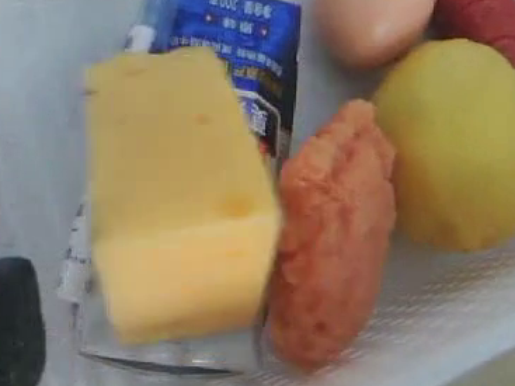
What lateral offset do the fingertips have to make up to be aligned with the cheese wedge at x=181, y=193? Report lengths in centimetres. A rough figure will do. 2 centimetres left
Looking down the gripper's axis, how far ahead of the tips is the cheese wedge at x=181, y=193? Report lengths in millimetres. about 18 millimetres
